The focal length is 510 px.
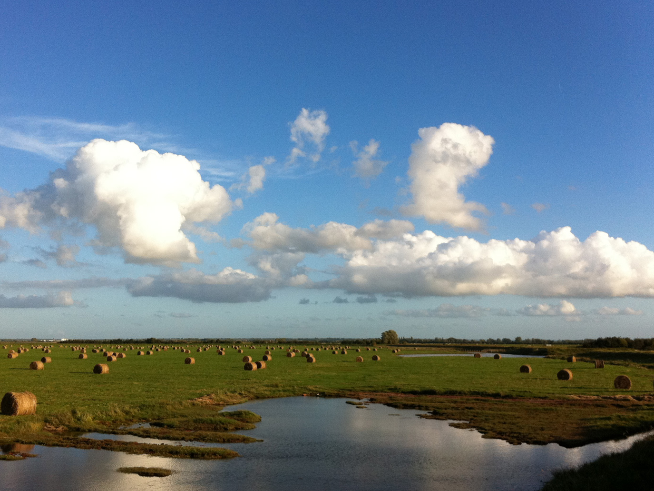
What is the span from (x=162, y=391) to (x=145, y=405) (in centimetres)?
672

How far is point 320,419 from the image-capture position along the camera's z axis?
99.2 feet

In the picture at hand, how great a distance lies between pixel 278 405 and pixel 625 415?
857 inches

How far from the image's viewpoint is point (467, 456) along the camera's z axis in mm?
21784

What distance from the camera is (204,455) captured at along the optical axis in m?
21.2

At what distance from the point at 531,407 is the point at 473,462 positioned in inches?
621

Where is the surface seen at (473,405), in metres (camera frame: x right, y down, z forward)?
(10.13, 11.03, 35.46)

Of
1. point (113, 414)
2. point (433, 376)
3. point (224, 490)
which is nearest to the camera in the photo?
point (224, 490)

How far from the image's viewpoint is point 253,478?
713 inches

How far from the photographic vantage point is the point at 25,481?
1709 centimetres

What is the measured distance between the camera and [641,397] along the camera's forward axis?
38.4 m

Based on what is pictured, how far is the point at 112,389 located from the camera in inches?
1481

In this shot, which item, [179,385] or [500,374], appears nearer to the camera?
[179,385]

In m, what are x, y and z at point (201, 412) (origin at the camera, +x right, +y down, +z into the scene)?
(-7.54, 10.03, 30.83)

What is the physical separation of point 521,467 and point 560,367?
57.0 meters

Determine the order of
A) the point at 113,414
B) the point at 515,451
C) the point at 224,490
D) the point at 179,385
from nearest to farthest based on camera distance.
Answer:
the point at 224,490 → the point at 515,451 → the point at 113,414 → the point at 179,385

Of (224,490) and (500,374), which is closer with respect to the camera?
(224,490)

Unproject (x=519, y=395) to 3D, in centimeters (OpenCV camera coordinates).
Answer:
(1472, 1153, 3931)

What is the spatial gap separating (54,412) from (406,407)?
2164 centimetres

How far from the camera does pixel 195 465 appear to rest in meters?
19.9

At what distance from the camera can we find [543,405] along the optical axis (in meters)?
34.8

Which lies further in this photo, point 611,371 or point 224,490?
point 611,371

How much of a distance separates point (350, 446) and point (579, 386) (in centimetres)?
3031
